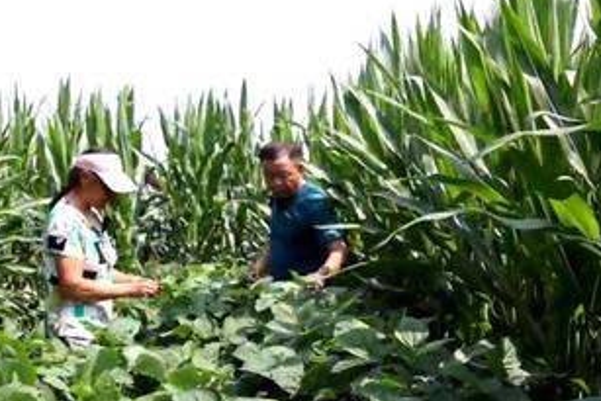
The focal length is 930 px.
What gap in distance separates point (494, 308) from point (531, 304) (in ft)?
0.85

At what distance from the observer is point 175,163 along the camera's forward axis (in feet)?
20.5

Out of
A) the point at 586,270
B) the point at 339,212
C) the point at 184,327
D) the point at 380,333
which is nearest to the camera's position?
the point at 586,270

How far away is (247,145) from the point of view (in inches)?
263

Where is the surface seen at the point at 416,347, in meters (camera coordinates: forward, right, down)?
(1.77, 0.21, 0.28)

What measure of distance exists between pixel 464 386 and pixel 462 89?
115 centimetres

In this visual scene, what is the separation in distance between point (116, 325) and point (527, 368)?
3.29ft

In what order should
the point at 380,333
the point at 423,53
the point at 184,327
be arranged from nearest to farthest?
the point at 380,333, the point at 184,327, the point at 423,53

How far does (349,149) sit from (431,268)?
0.88 metres

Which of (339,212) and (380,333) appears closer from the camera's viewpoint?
(380,333)

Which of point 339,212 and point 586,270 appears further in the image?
point 339,212

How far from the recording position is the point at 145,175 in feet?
20.9

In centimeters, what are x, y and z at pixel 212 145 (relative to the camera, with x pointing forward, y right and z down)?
(622, -59, -36)

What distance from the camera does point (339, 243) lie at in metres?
3.40

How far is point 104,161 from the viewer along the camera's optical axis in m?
2.91

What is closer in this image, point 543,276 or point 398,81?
point 543,276

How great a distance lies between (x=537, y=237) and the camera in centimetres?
164

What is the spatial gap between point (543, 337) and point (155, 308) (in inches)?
67.0

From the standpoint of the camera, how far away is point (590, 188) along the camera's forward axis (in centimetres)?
157

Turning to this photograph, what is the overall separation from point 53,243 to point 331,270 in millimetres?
975

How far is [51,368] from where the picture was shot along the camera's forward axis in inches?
75.7

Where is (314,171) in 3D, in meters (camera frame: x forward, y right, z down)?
(3.51, 0.05, -0.11)

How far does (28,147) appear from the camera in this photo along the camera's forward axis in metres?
5.53
